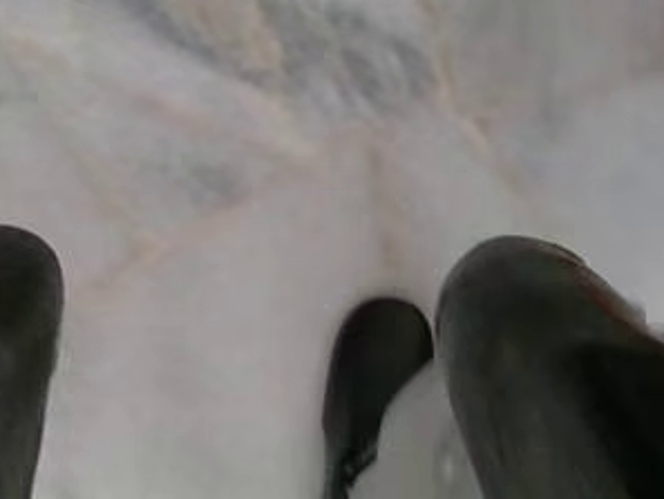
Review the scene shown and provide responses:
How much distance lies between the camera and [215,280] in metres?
0.640

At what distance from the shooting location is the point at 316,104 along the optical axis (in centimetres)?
65.3

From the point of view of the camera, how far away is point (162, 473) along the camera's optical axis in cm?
63.1

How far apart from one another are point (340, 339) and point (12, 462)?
22.39 inches

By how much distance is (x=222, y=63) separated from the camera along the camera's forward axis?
0.650 m

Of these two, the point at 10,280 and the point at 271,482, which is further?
the point at 271,482

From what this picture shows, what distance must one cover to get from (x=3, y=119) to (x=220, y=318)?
21.5 cm

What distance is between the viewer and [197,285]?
0.639m

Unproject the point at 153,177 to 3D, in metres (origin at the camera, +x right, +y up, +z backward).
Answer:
(-0.128, 0.051, -0.642)

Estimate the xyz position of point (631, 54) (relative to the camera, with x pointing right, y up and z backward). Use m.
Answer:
(0.205, 0.135, -0.672)

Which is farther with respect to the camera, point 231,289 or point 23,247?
point 231,289

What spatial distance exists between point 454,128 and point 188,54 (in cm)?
19.6

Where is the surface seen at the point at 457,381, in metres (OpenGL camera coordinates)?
(0.013, -0.014, -0.102)

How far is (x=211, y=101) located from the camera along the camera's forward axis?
25.49 inches

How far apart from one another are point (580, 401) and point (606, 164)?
0.615 m

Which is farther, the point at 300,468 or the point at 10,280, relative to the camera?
the point at 300,468

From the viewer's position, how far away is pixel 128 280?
0.636m

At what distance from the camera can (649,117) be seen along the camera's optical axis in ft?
2.200

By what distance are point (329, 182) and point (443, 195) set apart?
80mm

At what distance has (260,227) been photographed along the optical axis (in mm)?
645
